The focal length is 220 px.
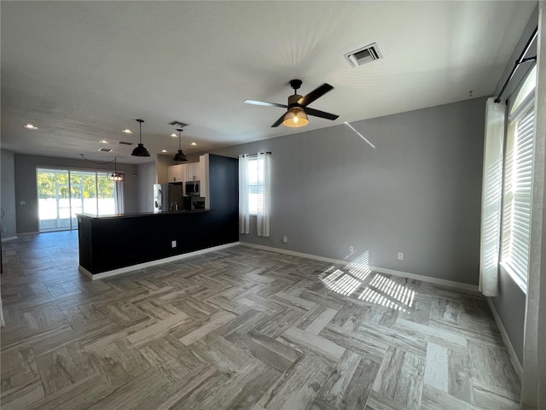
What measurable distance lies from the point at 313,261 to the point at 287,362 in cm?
290

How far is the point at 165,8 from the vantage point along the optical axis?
1657 millimetres

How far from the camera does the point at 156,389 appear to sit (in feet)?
5.28

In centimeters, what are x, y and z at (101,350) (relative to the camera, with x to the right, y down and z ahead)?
(-153, 130, 200)

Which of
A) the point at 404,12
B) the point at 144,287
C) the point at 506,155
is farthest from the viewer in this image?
the point at 144,287

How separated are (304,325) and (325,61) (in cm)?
278

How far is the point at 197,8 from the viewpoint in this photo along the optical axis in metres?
1.66

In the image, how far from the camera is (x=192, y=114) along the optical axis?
3873mm

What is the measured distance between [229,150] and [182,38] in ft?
14.6

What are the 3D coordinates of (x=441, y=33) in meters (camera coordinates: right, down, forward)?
(1.44, -1.46, 1.92)

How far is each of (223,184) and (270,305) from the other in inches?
147

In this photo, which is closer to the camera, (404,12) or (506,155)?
(404,12)

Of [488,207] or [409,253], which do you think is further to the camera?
[409,253]

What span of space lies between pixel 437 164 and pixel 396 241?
137cm

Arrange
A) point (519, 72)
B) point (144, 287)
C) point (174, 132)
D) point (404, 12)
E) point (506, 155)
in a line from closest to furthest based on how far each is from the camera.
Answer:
1. point (404, 12)
2. point (519, 72)
3. point (506, 155)
4. point (144, 287)
5. point (174, 132)

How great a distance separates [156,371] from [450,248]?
3995 millimetres

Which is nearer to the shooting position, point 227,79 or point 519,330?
point 519,330

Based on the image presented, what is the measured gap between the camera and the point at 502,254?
2.44 metres

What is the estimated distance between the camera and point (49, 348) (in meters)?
2.03

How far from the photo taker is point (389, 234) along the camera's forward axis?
12.8 feet

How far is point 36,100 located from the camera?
3197 millimetres

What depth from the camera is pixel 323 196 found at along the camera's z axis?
15.3 ft

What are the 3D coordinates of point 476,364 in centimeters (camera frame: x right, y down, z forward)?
(169, 132, 186)
